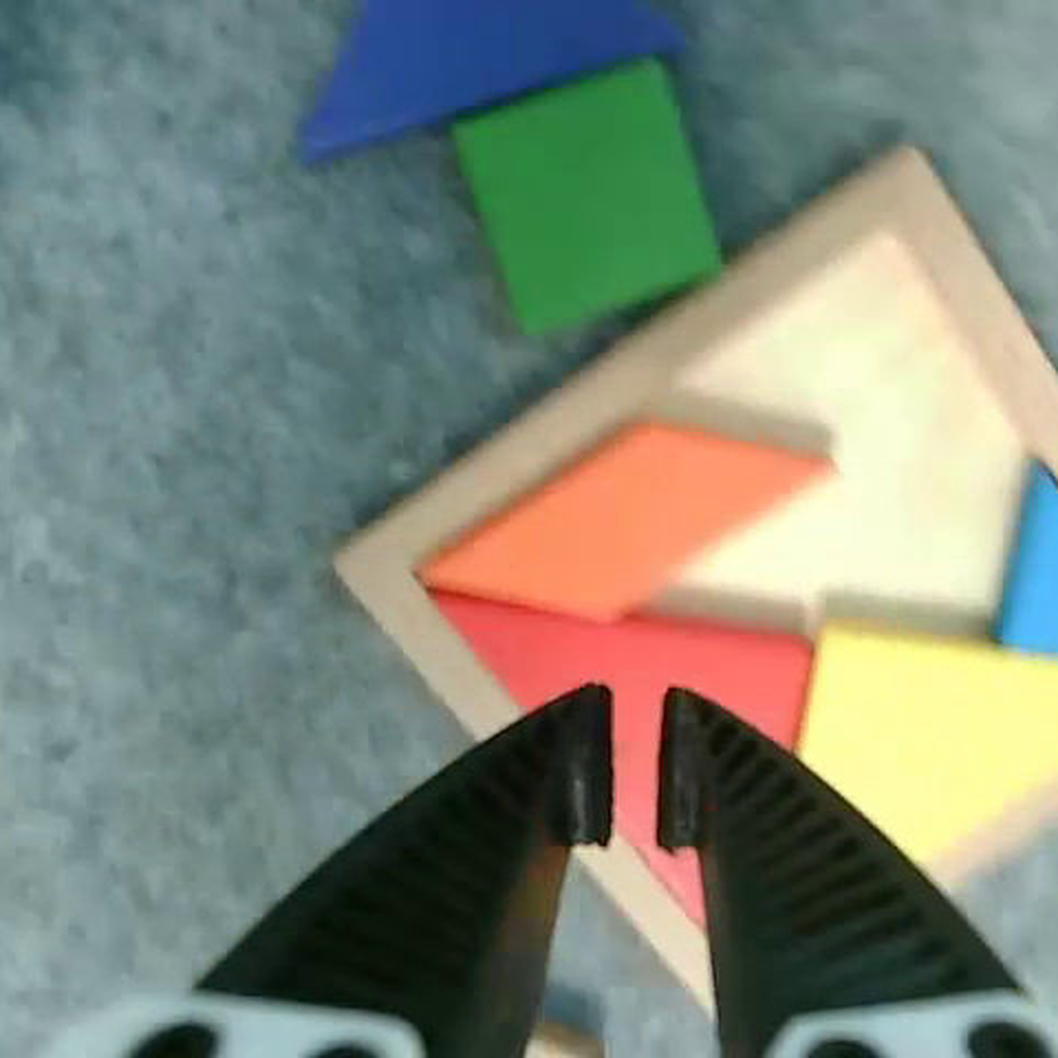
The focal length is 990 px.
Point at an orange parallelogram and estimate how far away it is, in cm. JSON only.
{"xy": [627, 516], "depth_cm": 17.2}
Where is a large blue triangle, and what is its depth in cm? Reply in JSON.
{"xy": [483, 58], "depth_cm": 15.8}
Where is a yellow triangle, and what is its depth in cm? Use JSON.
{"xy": [957, 728], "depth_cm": 18.4}
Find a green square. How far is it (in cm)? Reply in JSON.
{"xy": [585, 195], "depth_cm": 16.2}
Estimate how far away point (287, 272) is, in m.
0.169
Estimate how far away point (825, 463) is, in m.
0.176
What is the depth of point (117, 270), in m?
0.167
